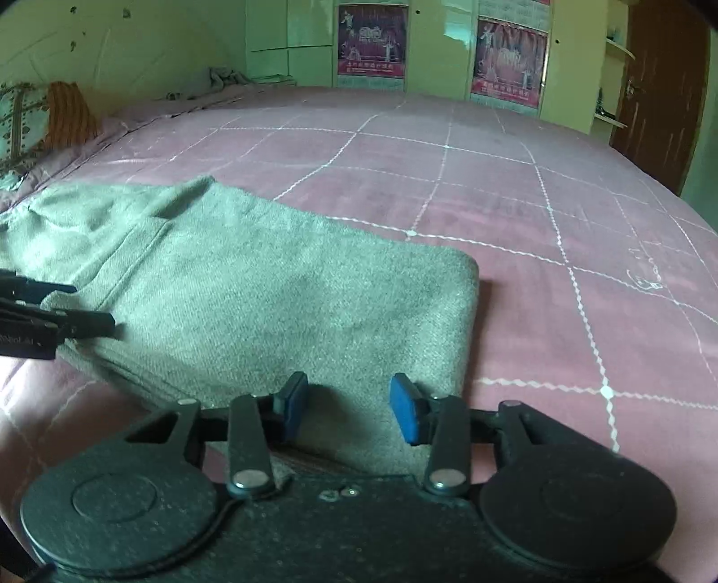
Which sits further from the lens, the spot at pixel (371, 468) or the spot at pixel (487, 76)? The spot at pixel (487, 76).
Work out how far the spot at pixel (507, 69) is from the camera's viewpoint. 130.8 cm.
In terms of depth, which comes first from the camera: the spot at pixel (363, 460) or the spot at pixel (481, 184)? The spot at pixel (363, 460).
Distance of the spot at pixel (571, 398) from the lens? 14.6 cm.
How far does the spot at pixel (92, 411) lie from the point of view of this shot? 13.2 cm.
